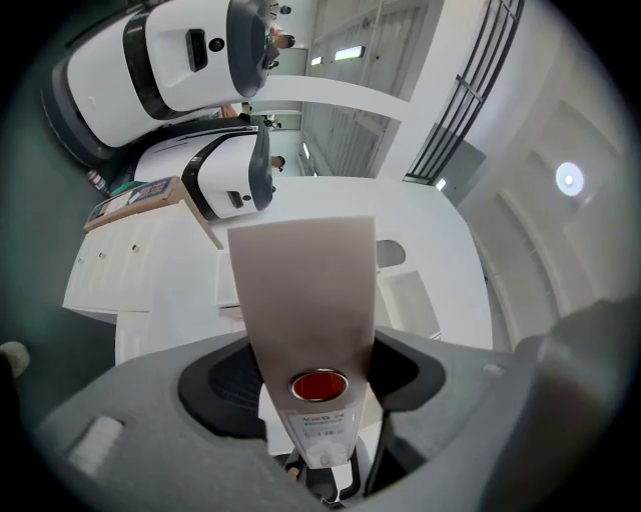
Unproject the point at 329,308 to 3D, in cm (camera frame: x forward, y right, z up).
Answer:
(8.0, 0.6, -2.9)

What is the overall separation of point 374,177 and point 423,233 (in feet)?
3.28

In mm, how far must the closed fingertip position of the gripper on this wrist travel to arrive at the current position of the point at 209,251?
768

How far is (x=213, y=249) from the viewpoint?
0.70m

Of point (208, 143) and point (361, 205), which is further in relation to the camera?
point (361, 205)

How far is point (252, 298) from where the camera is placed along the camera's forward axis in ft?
0.25

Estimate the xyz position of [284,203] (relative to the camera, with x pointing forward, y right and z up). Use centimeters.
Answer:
(133.2, -30.7, 47.4)

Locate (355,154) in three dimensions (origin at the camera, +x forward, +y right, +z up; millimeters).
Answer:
(2164, 596, 1641)

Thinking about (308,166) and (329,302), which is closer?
(329,302)

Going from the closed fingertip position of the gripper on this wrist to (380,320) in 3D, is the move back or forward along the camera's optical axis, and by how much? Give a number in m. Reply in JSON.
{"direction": "forward", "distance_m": 0.673}

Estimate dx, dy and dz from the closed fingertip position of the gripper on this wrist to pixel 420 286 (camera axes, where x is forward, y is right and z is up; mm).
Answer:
(725, 629, -145)

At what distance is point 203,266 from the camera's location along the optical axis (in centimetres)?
58.1

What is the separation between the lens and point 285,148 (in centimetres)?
386.7

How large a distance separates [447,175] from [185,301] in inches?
155.74

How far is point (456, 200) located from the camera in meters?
2.56

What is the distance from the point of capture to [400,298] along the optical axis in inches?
38.91

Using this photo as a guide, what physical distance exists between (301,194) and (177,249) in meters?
1.22

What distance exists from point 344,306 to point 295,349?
3.9 cm

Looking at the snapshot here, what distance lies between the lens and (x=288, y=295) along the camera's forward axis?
0.08 meters

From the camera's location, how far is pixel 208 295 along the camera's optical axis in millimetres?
583

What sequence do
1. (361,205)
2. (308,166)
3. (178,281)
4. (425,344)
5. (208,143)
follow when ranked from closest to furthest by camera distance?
(425,344), (178,281), (208,143), (361,205), (308,166)

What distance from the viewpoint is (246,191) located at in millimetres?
833

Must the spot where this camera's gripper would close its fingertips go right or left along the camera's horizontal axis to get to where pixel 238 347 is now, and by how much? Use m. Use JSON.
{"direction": "left", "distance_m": 0.054}

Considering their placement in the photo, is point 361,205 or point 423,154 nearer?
point 361,205

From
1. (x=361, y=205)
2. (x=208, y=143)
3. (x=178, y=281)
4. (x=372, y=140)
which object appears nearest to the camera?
(x=178, y=281)

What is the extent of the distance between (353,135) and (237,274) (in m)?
2.92

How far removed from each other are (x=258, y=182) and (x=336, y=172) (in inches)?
98.18
